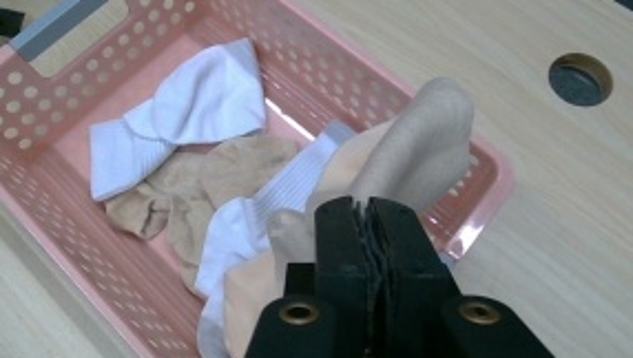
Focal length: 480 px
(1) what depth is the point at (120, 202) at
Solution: Depth: 34.6 cm.
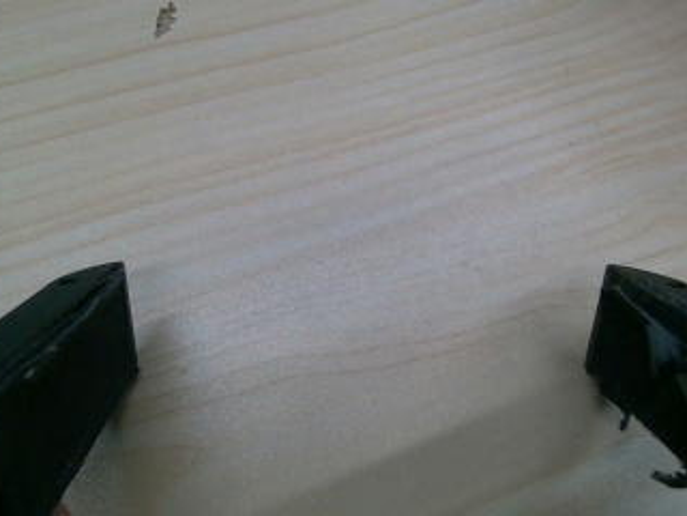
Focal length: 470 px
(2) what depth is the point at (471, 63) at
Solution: Depth: 16.1 cm.
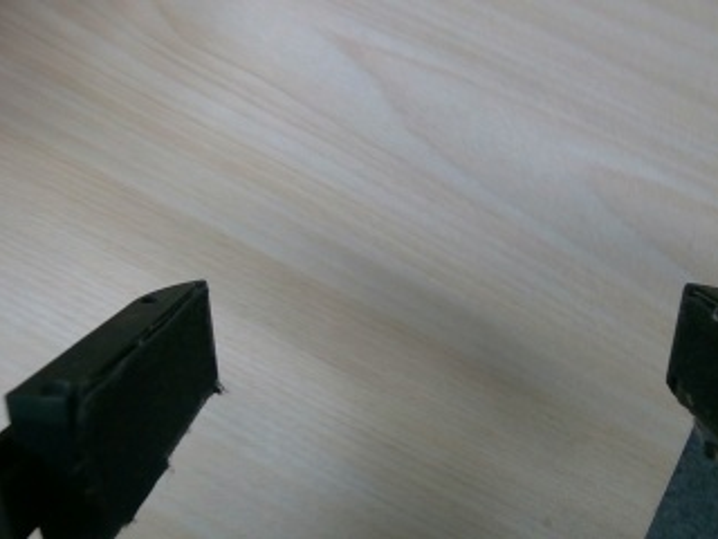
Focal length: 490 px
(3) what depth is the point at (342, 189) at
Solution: Depth: 14.2 cm.
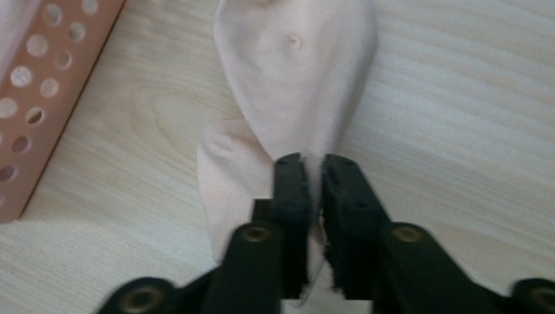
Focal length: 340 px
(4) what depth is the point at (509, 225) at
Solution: Depth: 15.1 cm.
